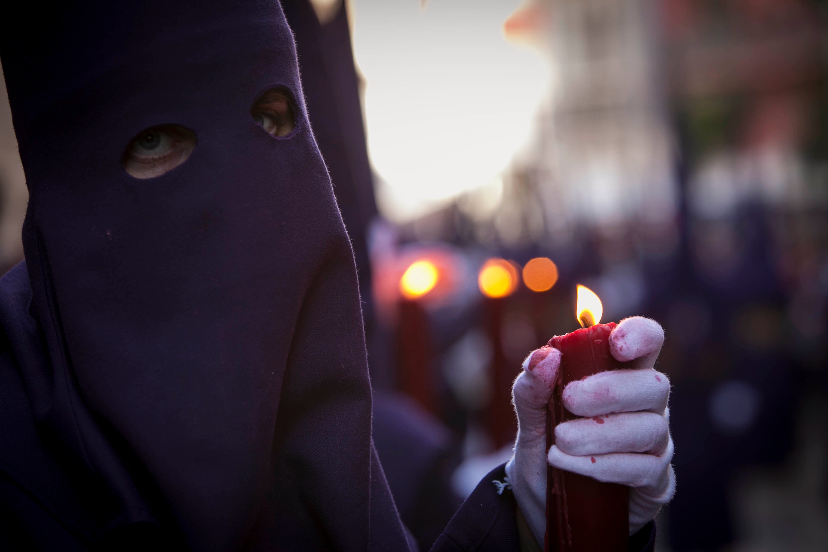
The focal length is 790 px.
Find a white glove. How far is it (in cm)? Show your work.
Location: (602, 429)
Edge pixels: (526, 518), (663, 331)
Size in the image = sqrt((663 - 526)^2 + (518 - 331)^2) = 232 px
Physical size: about 12.5 cm
Depth = focal length * physical size / size in the image = 790 * 12.5 / 232 = 42.6 cm
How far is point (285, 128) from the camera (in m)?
0.511
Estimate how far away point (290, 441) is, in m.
0.473
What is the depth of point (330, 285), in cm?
49.3
